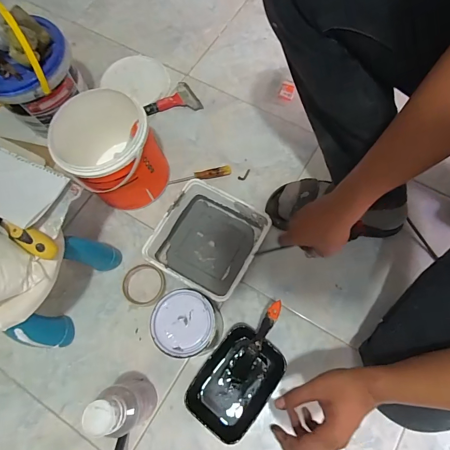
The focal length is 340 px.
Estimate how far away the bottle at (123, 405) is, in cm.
55.6
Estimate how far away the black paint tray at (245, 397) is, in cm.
62.0
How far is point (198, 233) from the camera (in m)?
0.667
